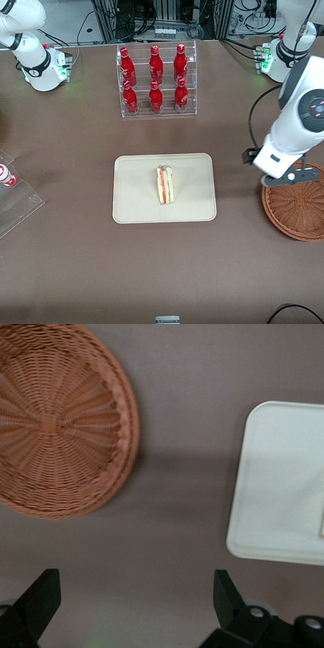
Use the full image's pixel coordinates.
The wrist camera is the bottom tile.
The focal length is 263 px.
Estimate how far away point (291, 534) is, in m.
0.453
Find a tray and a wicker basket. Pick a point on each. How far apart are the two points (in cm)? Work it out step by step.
Tray: at (277, 492), depth ≈ 43.2 cm
Wicker basket: at (42, 418), depth ≈ 41.8 cm
Difference in the image plane ≈ 40.2 cm
Depth difference = 43.2 - 41.8 = 1.4 cm
Total distance = √(difference in the image plane² + depth difference²) = √(40.2² + 1.4²) = 40.2 cm
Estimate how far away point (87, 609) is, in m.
0.543
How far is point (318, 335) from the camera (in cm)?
36.2
